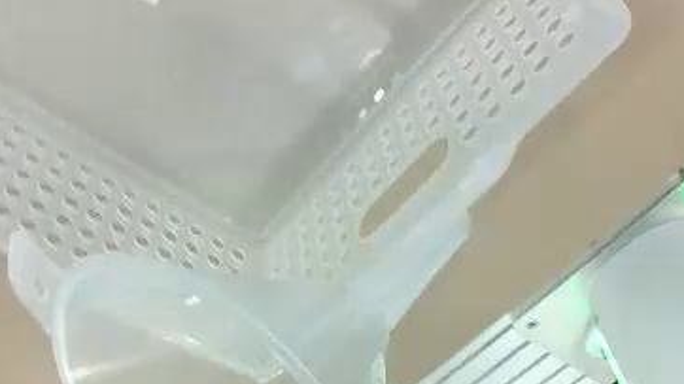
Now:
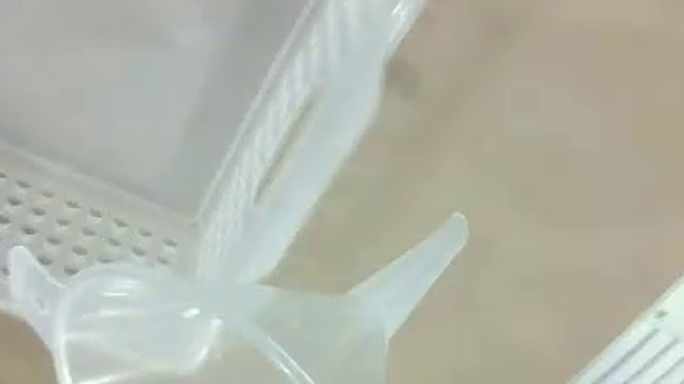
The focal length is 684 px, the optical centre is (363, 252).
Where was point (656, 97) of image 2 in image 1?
hidden
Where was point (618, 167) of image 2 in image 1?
hidden
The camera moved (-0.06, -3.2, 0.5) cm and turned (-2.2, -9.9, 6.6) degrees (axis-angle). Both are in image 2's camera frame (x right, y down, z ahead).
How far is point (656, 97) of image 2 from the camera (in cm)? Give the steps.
Match in image 1: hidden, so can't triangulate
Depth by eye ≈ 26.5 cm
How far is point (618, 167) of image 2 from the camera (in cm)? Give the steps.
Match in image 1: hidden, so can't triangulate
Depth by eye ≈ 29.0 cm
